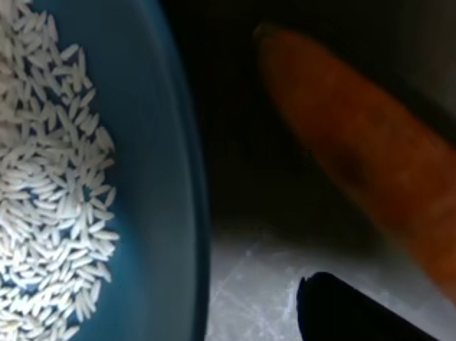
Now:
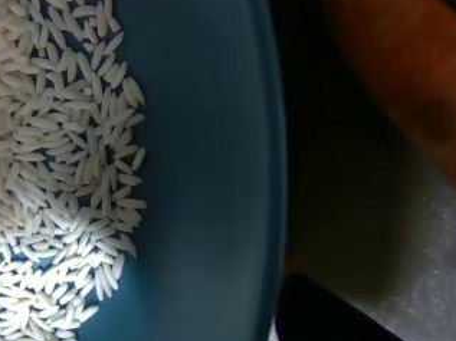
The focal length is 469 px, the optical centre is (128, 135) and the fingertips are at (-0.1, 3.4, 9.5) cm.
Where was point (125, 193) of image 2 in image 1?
[100, 226]
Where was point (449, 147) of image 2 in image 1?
[360, 188]
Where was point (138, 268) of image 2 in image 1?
[111, 291]
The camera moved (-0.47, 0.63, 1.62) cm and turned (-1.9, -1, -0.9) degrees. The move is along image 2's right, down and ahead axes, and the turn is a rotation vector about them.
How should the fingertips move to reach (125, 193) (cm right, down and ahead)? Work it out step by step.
Match in image 1: (100, 226)
Lens distortion: small
Without the rotation = (100, 226) rotated by (1.9, 1, 0.9) degrees = (107, 210)
Shift in x = 107 − 125 = -18 px
Pixels from centre = 107 − 128 = -21 px
Depth = (focal length × move right − pixels from centre × move ahead) / shift = (469 × (-0.47) − (-21) × 1.62) / (-18) = (-220.43 − (-34.02)) / (-18) = -186.41 / (-18) = 10.4 cm
Right of the camera = (x − centre x) × depth / focal length = (125 − 128) × 10.4 / 469 = -0.1 cm
Down from the camera = (y − centre y) × depth / focal length = (193 − 135) × 10.4 / 469 = 1.3 cm
From the fingertips = (right, down, depth) − fingertips = (-0.1, 1.3, 10.4) − (-0.1, 3.4, 9.5) = (0.0, -2.1, 0.9) cm
Between the fingers? no
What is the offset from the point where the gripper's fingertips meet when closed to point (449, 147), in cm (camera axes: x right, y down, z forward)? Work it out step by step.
Match in image 1: (360, 188)
Lens distortion: small
Without the rotation = (360, 188) rotated by (1.9, 1, 0.9) degrees = (369, 176)
Shift in x = 369 − 449 = -80 px
Pixels from centre = 369 − 128 = 241 px
Depth = (focal length × move right − pixels from centre × move ahead) / shift = (469 × (-0.47) − 241 × 1.62) / (-80) = (-220.43 − 390.42) / (-80) = -610.85 / (-80) = 7.6 cm
Right of the camera = (x − centre x) × depth / focal length = (449 − 128) × 7.6 / 469 = 5.2 cm
Down from the camera = (y − centre y) × depth / focal length = (147 − 135) × 7.6 / 469 = 0.2 cm
From the fingertips = (right, down, depth) − fingertips = (5.2, 0.2, 7.6) − (-0.1, 3.4, 9.5) = (5.3, -3.2, -1.9) cm
Between the fingers? no
